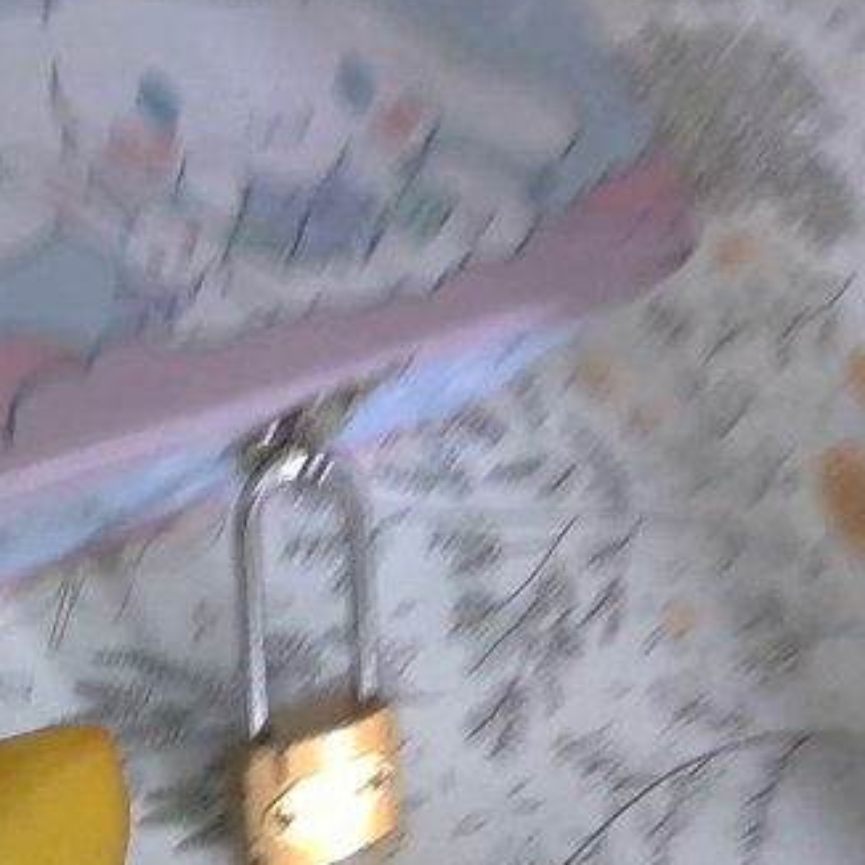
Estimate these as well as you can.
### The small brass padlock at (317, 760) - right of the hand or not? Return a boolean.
False

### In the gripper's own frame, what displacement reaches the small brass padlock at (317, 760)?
0.039 m left, 0.061 m down and 0.060 m forward

